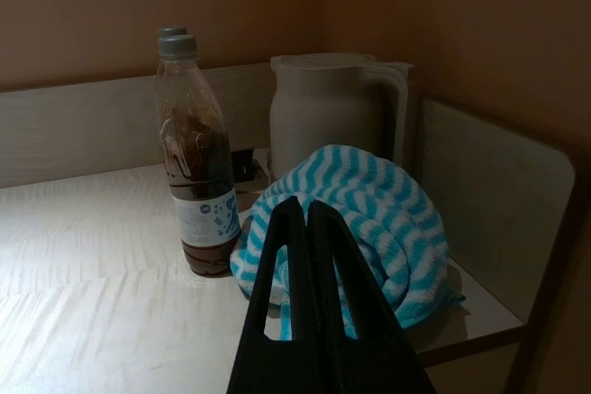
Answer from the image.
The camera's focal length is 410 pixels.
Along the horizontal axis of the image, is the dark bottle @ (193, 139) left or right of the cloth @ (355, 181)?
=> left
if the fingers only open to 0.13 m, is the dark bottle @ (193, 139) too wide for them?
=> nope
